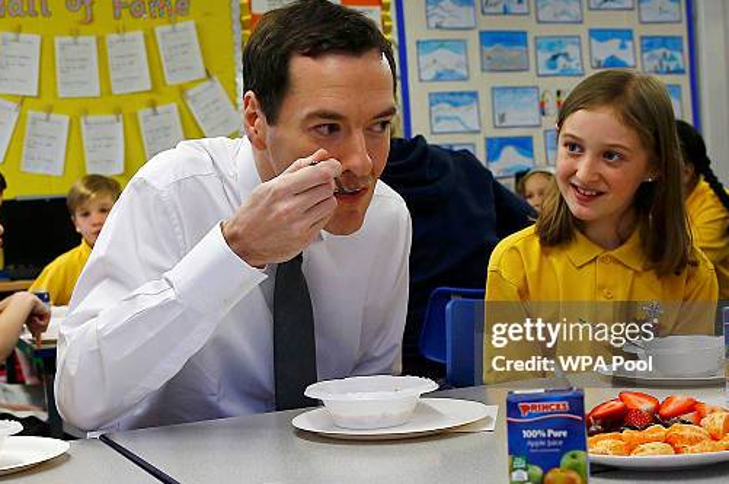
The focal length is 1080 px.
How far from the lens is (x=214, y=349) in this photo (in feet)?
6.06

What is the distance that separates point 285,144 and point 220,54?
4648 millimetres

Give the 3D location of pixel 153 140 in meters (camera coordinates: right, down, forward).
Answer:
(-1.18, -0.57, 6.06)

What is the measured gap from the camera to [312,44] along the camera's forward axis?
174cm

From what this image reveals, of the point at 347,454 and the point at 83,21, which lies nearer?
the point at 347,454

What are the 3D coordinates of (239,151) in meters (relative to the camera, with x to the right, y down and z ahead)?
(-0.23, -0.16, 1.95)

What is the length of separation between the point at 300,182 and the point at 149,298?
293mm

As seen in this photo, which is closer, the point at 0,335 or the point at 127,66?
the point at 0,335

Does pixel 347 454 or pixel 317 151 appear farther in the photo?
pixel 317 151

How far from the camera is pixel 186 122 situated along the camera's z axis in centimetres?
616

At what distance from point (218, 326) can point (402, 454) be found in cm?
58

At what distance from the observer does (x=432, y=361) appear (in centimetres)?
302

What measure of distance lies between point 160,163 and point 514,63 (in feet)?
17.7

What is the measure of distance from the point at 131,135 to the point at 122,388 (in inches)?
180

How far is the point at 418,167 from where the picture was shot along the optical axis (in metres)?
3.37

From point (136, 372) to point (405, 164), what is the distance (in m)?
1.85

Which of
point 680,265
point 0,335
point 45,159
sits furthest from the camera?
point 45,159

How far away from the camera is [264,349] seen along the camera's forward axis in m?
1.87

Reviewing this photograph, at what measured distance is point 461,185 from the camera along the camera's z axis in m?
3.44

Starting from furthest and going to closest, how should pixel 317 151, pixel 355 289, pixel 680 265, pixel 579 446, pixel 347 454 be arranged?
pixel 680 265
pixel 355 289
pixel 317 151
pixel 347 454
pixel 579 446

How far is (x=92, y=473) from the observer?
1.33m

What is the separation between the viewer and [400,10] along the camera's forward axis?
6775 mm

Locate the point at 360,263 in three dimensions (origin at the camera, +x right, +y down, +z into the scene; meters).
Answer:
(-0.01, 0.04, 2.00)
